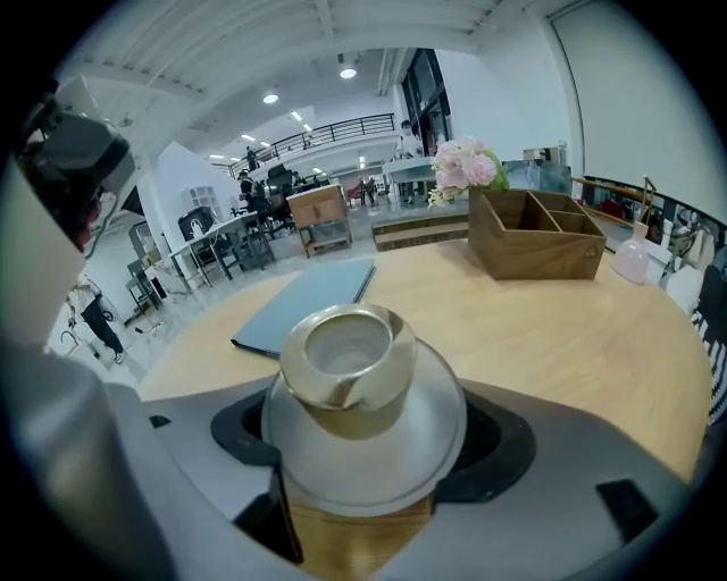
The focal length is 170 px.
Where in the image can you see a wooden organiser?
(540, 233)

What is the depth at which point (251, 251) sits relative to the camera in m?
2.160

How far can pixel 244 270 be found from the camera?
2.374 m

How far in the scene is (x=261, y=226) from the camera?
2303 mm

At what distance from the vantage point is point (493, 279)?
0.678 ft

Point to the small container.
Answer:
[353,387]

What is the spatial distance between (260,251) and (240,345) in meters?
2.602

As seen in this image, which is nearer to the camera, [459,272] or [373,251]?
[459,272]

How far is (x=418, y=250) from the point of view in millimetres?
337

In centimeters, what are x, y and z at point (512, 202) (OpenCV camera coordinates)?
(25.2, -15.1, 22.2)

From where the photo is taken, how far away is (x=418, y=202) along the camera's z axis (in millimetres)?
2998

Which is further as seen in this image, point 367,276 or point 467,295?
point 367,276

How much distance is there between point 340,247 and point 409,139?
8.154ft

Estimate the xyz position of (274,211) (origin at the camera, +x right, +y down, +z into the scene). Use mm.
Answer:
(-1455, -1230, 2345)

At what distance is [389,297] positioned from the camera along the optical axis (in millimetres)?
221

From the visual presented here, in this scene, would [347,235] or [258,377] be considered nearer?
[258,377]

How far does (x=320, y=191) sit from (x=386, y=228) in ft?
2.897

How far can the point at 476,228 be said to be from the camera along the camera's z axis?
0.851 feet

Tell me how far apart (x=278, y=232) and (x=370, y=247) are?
1.629m
